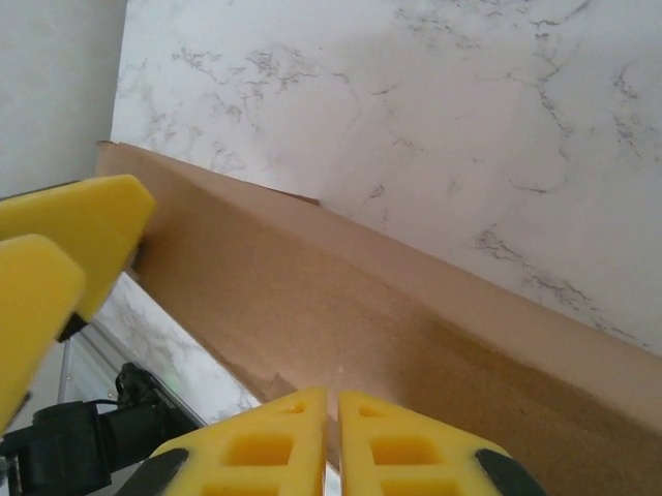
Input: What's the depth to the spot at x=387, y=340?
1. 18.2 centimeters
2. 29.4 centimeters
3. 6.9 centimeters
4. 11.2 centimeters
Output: 4
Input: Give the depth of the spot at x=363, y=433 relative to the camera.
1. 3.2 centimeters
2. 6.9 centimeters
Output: 2
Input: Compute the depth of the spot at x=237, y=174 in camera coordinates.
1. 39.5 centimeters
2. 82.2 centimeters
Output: 1
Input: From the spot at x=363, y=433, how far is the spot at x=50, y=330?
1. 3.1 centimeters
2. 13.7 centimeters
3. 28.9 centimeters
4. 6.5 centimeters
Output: 4
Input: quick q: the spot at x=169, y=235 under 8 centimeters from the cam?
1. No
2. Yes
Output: 1
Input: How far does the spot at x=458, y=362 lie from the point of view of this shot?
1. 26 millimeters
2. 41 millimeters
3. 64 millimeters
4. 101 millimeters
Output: 4
